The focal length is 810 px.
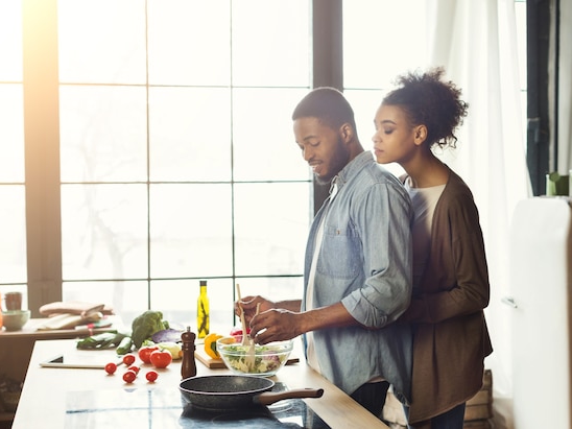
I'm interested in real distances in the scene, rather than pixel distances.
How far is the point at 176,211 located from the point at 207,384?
6.98 feet

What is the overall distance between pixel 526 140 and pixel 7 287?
2.70 meters

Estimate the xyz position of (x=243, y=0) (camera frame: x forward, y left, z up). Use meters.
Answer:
(4.01, 0.21, 1.06)

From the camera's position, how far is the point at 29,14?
379 centimetres

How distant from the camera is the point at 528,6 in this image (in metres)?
4.19

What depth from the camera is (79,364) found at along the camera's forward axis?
7.89ft

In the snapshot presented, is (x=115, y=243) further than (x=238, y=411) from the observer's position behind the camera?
Yes

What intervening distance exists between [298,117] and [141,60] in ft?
5.36

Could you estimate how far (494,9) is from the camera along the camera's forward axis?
389 centimetres

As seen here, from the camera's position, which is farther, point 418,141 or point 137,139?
point 137,139

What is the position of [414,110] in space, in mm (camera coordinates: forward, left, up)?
(2586, -410, 332)

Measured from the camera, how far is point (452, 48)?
12.9ft

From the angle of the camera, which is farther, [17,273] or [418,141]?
[17,273]

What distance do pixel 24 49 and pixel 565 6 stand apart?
2.65m

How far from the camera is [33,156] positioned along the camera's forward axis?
3811 millimetres

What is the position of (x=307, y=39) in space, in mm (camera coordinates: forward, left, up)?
(4066, -107, 877)

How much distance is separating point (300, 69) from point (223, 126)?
0.49 meters

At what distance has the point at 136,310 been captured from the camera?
3.97 m

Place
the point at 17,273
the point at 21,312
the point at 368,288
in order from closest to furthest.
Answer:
1. the point at 368,288
2. the point at 21,312
3. the point at 17,273

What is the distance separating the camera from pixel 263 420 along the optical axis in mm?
1726

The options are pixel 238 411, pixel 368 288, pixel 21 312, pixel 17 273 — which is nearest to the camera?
pixel 238 411

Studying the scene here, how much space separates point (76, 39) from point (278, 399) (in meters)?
2.60

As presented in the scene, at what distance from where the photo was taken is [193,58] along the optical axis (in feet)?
13.1
